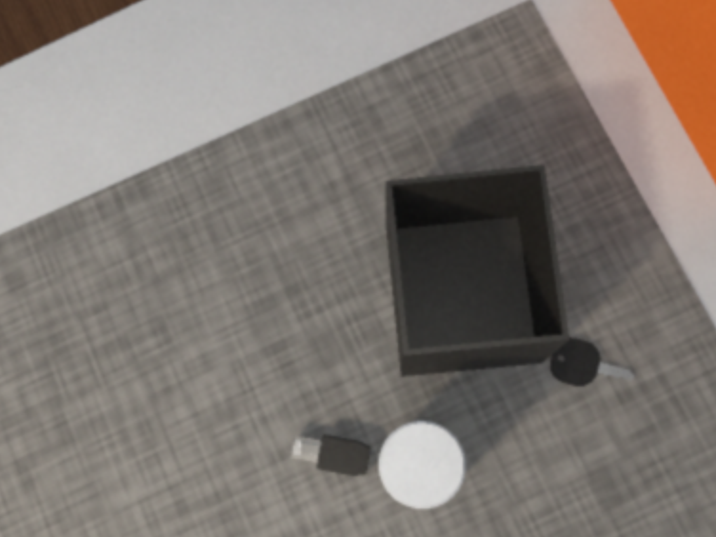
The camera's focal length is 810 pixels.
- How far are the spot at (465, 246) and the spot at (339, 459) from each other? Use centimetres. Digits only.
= 13.8
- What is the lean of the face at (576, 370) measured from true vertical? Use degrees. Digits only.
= 89
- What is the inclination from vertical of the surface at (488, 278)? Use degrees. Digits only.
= 90
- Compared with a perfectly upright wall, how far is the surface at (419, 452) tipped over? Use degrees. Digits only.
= 90
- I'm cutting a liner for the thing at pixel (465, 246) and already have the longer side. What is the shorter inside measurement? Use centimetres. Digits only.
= 7.2
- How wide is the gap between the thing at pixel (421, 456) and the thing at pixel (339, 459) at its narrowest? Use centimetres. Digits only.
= 0.7
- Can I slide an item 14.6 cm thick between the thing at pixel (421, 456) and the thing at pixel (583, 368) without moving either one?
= no
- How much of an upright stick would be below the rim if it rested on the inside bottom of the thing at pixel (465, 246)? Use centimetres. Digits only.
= 6.6
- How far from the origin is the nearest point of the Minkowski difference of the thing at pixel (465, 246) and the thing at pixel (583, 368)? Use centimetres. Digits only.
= 0.5
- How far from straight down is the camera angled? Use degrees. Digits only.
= 16
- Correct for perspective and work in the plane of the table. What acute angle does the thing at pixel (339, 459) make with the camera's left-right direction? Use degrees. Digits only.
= 10
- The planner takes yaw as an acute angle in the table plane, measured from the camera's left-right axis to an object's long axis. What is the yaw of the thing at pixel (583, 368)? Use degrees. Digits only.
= 16
